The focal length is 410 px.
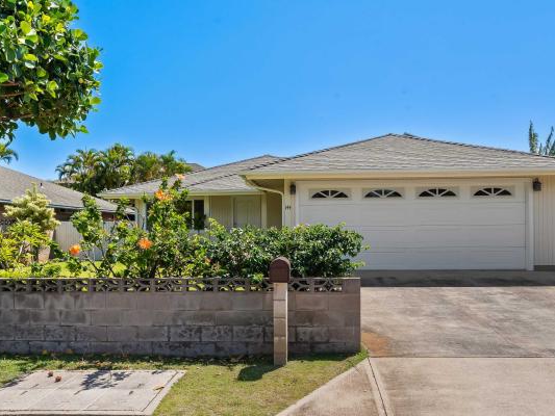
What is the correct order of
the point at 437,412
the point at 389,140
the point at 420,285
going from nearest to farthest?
the point at 437,412
the point at 420,285
the point at 389,140

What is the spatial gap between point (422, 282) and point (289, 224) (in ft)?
12.7

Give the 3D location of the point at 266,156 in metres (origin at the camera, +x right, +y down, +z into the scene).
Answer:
(-0.57, -2.59, 20.70)

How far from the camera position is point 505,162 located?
11210 mm

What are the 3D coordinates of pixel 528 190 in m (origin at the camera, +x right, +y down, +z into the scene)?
(6.85, -0.47, 11.26)

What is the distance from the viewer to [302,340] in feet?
16.6

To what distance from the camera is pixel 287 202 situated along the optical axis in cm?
1176

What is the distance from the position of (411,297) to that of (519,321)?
2.04m

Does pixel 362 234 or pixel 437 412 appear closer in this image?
pixel 437 412

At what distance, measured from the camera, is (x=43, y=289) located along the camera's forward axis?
5165 millimetres

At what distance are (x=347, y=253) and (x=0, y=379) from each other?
431 cm

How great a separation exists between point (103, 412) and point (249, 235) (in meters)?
2.75

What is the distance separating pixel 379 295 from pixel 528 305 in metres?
2.61

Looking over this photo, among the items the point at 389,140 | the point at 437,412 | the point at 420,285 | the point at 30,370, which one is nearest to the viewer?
the point at 437,412

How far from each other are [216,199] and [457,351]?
12.2 metres

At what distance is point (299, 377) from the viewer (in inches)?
171

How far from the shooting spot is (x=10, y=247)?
694 centimetres

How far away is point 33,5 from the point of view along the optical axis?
427 centimetres

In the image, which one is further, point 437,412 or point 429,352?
point 429,352

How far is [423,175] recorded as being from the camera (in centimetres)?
1109

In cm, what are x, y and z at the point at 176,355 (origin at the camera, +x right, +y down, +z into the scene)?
(-124, 181, 505)

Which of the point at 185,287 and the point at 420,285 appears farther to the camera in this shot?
the point at 420,285

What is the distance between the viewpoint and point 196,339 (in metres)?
5.06
